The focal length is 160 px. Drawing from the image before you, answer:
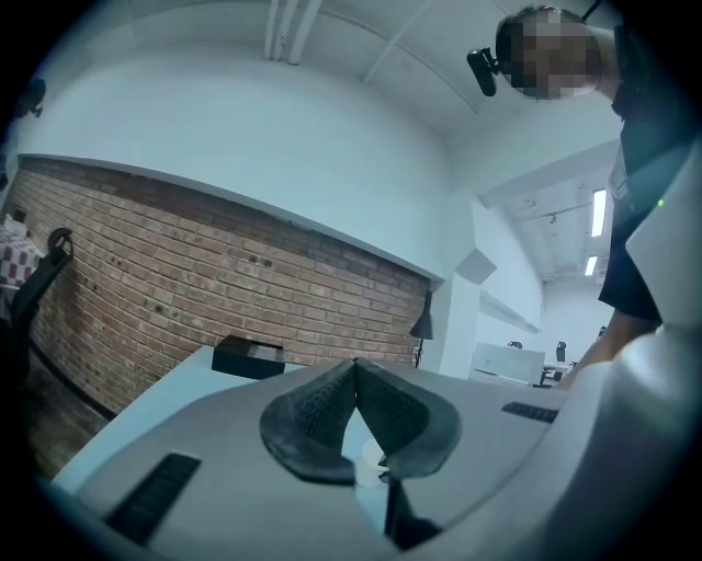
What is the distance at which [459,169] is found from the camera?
48.32 inches

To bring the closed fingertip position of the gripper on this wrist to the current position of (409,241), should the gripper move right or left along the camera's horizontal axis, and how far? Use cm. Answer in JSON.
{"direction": "right", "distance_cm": 33.1}

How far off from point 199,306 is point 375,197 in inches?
40.80

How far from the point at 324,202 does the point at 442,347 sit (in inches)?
42.51

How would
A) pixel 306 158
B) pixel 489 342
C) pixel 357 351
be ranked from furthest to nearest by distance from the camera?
pixel 489 342, pixel 357 351, pixel 306 158

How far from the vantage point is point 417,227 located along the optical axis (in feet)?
3.249

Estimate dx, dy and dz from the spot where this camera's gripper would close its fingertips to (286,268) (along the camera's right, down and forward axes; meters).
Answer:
(-0.325, -0.101, 0.656)

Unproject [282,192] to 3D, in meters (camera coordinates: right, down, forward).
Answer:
(-0.312, -0.385, 0.655)

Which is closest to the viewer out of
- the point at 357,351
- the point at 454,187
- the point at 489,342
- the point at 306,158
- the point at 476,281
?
the point at 306,158

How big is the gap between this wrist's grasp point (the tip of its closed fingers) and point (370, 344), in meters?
0.877

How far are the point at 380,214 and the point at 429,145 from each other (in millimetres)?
1105

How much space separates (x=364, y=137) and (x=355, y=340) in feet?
4.154

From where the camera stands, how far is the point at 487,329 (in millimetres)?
1614

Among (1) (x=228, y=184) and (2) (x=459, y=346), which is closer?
(1) (x=228, y=184)

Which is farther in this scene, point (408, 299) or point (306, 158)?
point (408, 299)

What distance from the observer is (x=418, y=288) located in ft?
3.672

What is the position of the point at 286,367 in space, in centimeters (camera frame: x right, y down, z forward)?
(-29.5, 40.0, 66.3)

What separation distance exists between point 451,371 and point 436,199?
4.098 feet

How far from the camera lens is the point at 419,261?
0.966m

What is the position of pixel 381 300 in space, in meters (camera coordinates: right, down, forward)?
(0.170, 0.132, 0.976)

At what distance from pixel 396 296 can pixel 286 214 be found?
2.557 ft

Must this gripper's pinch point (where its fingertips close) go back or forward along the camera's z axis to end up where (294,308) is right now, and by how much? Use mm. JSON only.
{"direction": "forward", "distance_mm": 655}

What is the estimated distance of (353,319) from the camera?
890mm

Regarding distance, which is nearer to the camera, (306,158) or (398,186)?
(306,158)

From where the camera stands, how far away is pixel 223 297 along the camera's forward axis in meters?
0.630

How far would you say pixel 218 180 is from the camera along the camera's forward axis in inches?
21.02

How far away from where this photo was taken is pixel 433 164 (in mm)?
1182
